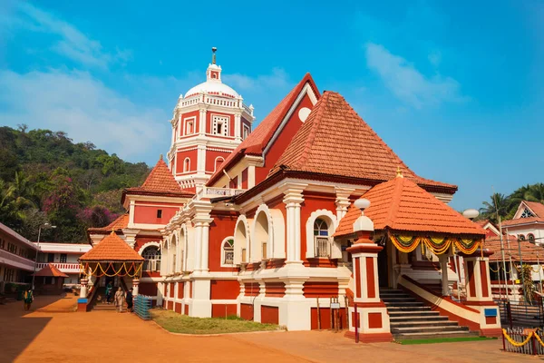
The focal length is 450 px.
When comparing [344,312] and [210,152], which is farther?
[210,152]

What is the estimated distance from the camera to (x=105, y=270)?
82.9 feet

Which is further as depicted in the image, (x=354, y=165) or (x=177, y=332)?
(x=354, y=165)

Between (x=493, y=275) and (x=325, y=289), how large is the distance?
24.4 metres

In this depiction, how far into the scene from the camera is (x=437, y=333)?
480 inches

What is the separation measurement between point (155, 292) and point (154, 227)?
13.4ft

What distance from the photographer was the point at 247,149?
19359 mm

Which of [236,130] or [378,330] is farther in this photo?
[236,130]

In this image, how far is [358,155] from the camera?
1711cm

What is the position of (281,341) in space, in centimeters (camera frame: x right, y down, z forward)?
(24, 410, 1145)

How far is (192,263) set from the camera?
19.5 meters

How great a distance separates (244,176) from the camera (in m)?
20.5

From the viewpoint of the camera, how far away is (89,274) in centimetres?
2473

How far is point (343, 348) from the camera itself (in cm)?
1025

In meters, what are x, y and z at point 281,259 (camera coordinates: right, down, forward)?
(0.32, 2.65, 15.24)

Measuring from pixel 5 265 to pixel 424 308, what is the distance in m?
36.1

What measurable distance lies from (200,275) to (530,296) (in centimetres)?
2082

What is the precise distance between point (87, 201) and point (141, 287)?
48.3 metres

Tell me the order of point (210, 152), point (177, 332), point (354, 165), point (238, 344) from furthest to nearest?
point (210, 152) → point (354, 165) → point (177, 332) → point (238, 344)

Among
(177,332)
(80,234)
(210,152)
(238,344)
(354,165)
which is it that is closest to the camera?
(238,344)

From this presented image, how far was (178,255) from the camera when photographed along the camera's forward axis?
2261cm

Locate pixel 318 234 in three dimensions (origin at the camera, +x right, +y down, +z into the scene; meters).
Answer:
(1.62, 1.84, 15.51)

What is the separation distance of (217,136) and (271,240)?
19.9 meters
